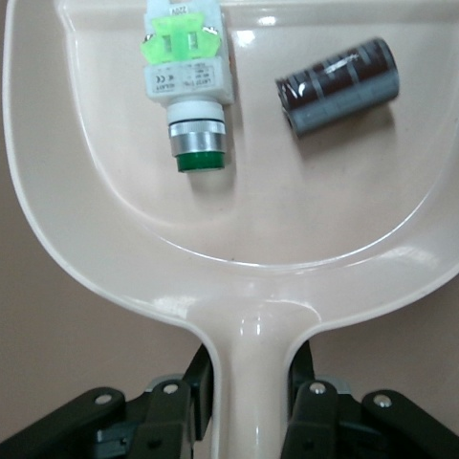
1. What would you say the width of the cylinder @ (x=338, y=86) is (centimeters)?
Roughly 3.1 cm
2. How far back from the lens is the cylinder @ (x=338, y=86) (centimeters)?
Roughly 19.2 cm
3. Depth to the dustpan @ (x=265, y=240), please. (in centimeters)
Roughly 22.4 cm
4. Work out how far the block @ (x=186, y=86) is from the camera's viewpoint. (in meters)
Roughly 0.196 m
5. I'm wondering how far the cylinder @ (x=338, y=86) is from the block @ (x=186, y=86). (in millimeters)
Roughly 80 mm
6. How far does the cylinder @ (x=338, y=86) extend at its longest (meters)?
Roughly 0.062 m
